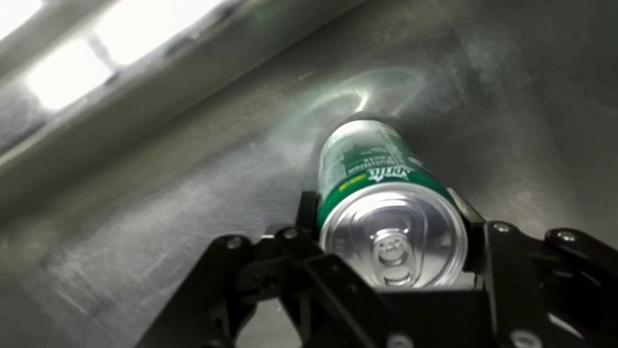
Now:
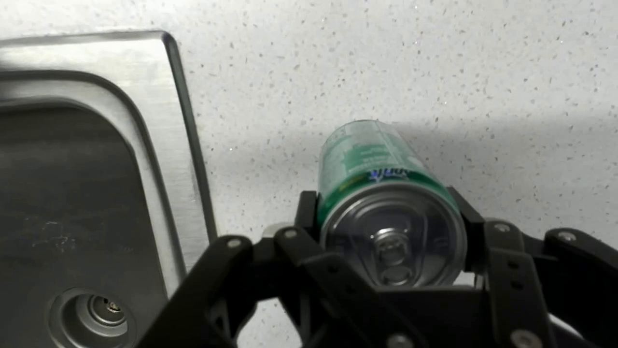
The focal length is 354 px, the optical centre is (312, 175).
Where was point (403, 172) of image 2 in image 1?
moved
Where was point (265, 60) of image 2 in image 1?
out of view
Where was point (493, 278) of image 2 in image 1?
on the gripper
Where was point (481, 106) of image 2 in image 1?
out of view
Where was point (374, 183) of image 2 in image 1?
moved
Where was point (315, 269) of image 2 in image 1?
on the gripper
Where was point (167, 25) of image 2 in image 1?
out of view
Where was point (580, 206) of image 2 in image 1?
out of view
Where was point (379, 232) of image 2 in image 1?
moved
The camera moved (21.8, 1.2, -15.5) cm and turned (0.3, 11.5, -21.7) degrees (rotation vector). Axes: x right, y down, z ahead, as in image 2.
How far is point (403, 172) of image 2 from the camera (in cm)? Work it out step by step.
In image 1: it moved, so can't triangulate
Depth ≈ 13.1 cm
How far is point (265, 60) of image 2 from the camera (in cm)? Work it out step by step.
In image 1: out of view, so can't triangulate
Depth ≈ 24.0 cm
